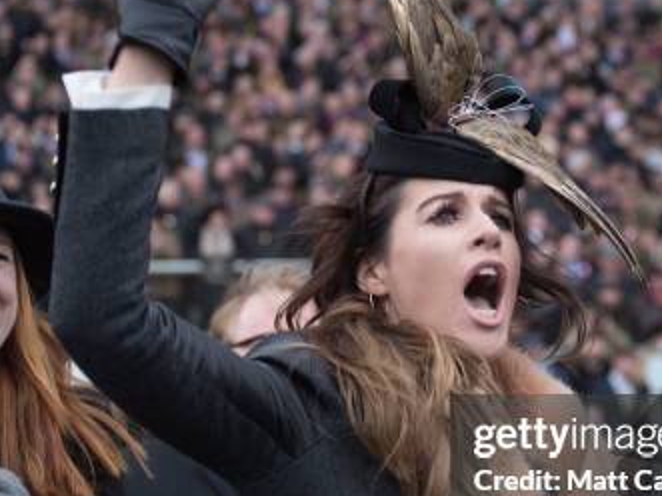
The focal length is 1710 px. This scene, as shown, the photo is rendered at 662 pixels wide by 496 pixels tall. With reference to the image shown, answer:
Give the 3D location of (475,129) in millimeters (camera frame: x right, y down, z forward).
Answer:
(204, -169, 2438)

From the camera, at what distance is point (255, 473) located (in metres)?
2.17

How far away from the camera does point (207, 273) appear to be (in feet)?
36.6

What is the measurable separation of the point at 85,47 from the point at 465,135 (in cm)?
1627

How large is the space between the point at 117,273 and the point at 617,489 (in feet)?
2.64

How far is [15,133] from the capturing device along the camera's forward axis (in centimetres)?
1425

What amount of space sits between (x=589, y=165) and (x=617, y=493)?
13142mm

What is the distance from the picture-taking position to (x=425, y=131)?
97.1 inches

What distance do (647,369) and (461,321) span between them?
8.09 meters

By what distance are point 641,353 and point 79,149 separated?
8.90 m

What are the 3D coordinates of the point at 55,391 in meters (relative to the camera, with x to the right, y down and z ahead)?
(-0.46, 0.24, 2.85)

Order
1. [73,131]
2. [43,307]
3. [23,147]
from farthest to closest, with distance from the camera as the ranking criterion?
[23,147], [43,307], [73,131]

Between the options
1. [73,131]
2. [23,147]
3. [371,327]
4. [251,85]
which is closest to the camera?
[73,131]

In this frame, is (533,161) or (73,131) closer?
(73,131)

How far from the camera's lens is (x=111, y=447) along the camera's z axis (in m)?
2.88

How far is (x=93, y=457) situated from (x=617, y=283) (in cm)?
893

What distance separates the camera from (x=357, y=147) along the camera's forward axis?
567 inches

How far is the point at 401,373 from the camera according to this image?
2257mm

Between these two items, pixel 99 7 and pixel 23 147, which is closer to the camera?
pixel 23 147

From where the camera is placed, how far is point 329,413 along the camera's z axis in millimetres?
2236

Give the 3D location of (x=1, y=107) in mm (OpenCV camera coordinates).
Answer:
(-3072, -1311, 16035)

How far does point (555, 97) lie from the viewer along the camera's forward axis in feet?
58.6

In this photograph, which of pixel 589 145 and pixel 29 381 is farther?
pixel 589 145
